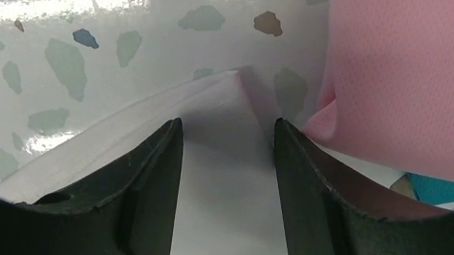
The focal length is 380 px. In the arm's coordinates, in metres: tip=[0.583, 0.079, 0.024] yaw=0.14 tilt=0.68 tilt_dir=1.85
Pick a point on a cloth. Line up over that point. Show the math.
Cloth: at (425, 92)
Where the gripper would land: (228, 125)
Gap right in the image ≈ 0.059 m
Gap up in the image ≈ 0.026 m
Image right, in the arm's axes = (cos(yaw), sin(yaw)) = (cos(0.14), sin(0.14)) = (0.990, 0.140)
Image up, in the arm's axes = (-sin(yaw), cos(yaw)) = (-0.140, 0.990)
Move = gap right * image right + gap up * image up = 0.059 * (0.990, 0.140) + 0.026 * (-0.140, 0.990) = (0.055, 0.034) m
New position = tip + move = (0.583, 0.079) + (0.055, 0.034) = (0.638, 0.113) m
Distance to move = sqrt(0.055^2 + 0.034^2) = 0.065 m
Already lined up (within 0.02 m)? 0.065 >= 0.02, so no
